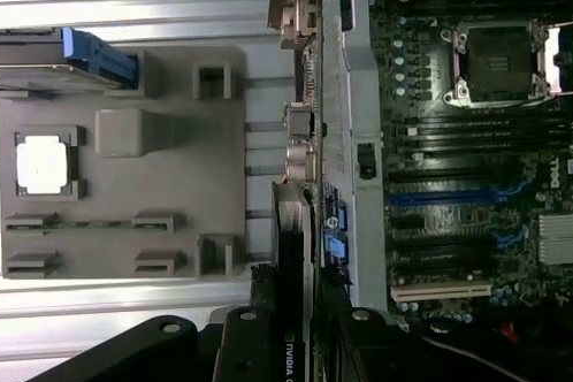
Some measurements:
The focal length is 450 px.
**Edge to edge, how wide is the CPU socket?
1. 3.2 in
2. 2.2 in**
1

